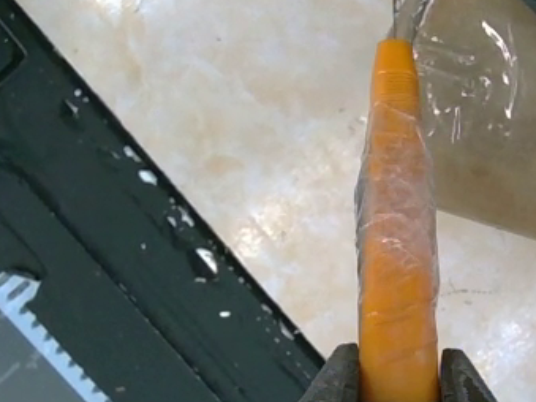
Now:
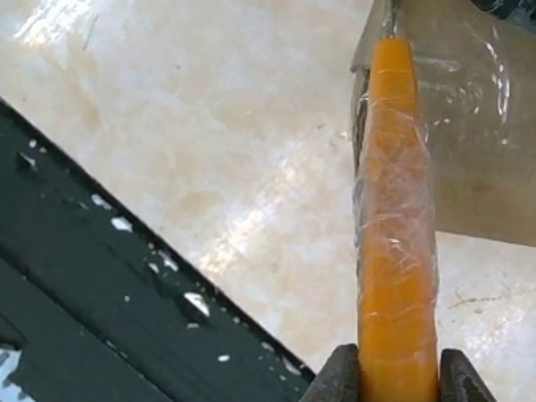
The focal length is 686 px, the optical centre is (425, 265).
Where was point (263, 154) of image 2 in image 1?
[286, 128]
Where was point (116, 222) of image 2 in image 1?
[143, 174]
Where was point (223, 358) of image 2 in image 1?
[224, 314]
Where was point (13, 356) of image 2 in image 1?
[33, 286]
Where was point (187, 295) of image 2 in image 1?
[199, 250]
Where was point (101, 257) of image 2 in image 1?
[125, 205]
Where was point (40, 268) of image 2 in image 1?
[68, 207]
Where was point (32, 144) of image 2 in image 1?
[77, 93]
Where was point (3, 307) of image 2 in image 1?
[30, 239]
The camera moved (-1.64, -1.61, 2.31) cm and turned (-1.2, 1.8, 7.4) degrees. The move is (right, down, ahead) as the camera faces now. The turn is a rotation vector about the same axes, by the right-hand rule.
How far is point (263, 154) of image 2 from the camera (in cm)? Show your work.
Match in image 1: (286, 128)
Lens distortion: small
With the camera's turn undone = (286, 128) rotated by (1.2, -1.8, -7.4) degrees = (245, 133)
Disparity in y = 133 - 154 = -21 px
Pixels from centre = 133 - 265 = -132 px
Depth = (focal length * move down - pixels from centre * move ahead) / disparity = (686 * (-1.61) - (-132) * 2.31) / (-21) = (-1104.46 - (-304.92)) / (-21) = -799.54 / (-21) = 38.1 cm
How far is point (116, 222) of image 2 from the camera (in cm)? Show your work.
Match in image 1: (143, 174)
Lens distortion: small
With the camera's turn undone = (143, 174) rotated by (1.2, -1.8, -7.4) degrees = (106, 197)
Disparity in y = 197 - 222 = -25 px
Pixels from centre = 197 - 265 = -68 px
Depth = (focal length * move down - pixels from centre * move ahead) / disparity = (686 * (-1.61) - (-68) * 2.31) / (-25) = (-1104.46 - (-157.08)) / (-25) = -947.38 / (-25) = 37.9 cm
